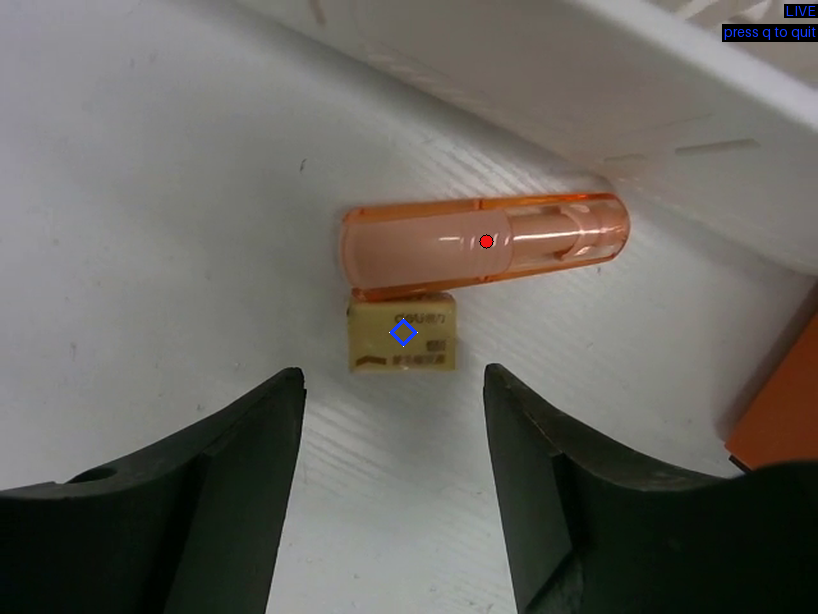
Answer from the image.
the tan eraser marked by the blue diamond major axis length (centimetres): 3.2
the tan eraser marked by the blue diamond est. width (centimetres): 2.2
